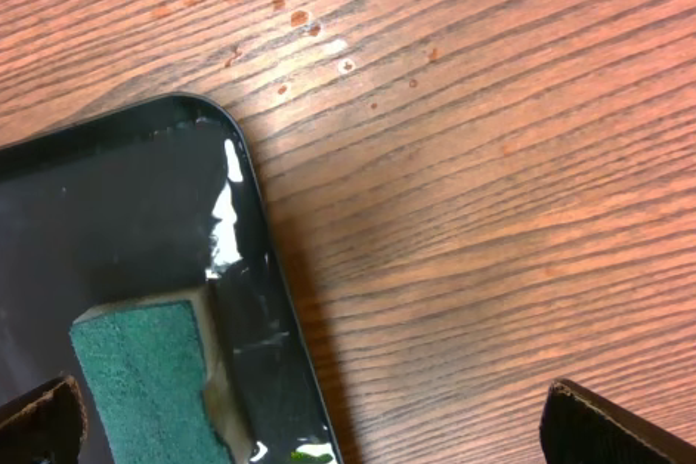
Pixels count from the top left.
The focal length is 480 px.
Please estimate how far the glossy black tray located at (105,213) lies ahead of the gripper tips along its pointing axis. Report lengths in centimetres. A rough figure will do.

Roughly 13 cm.

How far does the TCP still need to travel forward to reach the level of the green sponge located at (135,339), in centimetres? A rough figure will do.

9 cm more.

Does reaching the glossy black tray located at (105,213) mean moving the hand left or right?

It's left for the glossy black tray located at (105,213).

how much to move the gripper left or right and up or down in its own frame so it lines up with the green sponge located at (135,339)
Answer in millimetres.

The in-plane displacement from the gripper axis to the green sponge located at (135,339) amounts to 75 mm to the left and 56 mm down.

